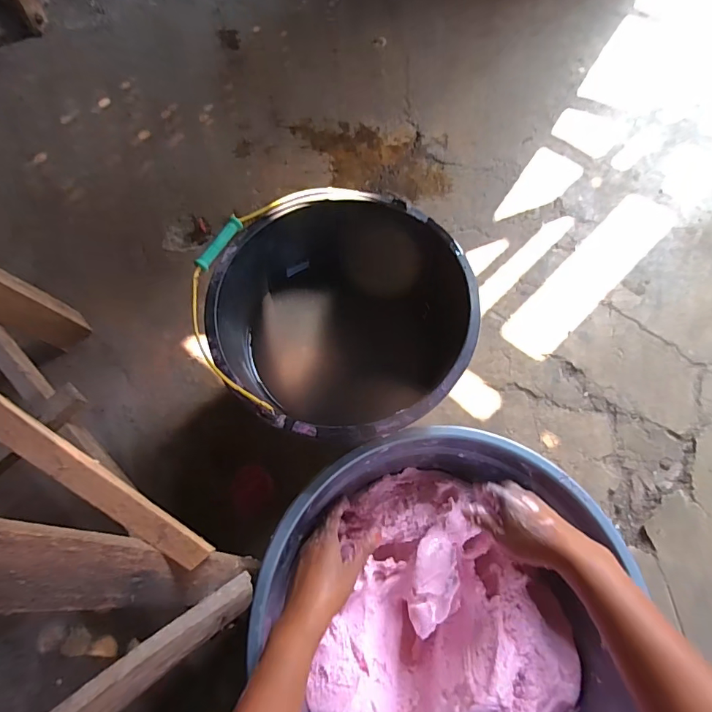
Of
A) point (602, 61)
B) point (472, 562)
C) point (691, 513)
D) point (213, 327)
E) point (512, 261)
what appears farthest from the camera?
point (602, 61)

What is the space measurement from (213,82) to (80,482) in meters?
1.020

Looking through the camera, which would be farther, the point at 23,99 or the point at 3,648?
the point at 23,99

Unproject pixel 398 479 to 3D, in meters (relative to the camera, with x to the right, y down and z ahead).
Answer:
(0.057, 0.169, 0.602)

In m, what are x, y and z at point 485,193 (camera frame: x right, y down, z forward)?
(0.265, -0.333, 0.903)

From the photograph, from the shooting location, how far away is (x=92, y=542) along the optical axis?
304mm

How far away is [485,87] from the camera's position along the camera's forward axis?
101.1 cm

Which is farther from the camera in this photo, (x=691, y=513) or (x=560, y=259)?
(x=560, y=259)

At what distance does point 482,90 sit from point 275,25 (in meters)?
0.550

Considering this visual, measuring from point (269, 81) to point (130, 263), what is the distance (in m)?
0.549

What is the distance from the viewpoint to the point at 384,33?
3.602 ft

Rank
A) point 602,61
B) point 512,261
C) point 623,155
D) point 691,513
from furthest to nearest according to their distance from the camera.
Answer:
point 602,61 → point 623,155 → point 512,261 → point 691,513

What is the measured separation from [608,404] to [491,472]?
0.302 m

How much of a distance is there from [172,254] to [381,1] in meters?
0.952

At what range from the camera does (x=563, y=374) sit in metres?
0.751

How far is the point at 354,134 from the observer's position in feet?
3.146

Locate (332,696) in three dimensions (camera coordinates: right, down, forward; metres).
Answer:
(-0.027, 0.382, 0.495)

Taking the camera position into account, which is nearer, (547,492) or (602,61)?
(547,492)

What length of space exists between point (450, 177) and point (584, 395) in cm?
50.8

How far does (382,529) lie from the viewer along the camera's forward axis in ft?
1.849

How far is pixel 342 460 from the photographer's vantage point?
51.6 cm

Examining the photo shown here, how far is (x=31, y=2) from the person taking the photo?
1.064m

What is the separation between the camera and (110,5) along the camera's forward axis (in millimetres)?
1163
